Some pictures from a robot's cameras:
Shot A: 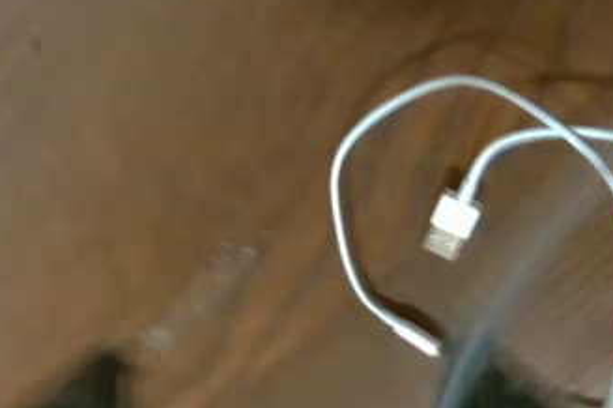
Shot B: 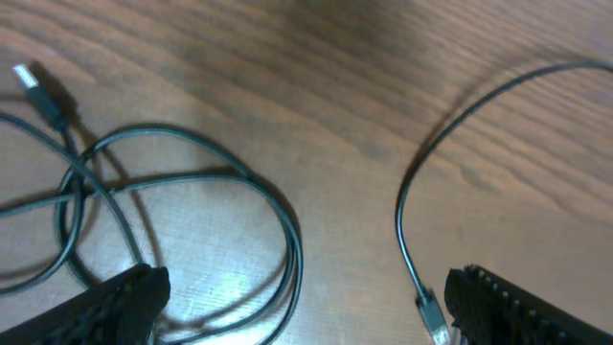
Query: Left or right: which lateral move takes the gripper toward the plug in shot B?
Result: left
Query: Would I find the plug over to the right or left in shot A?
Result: right
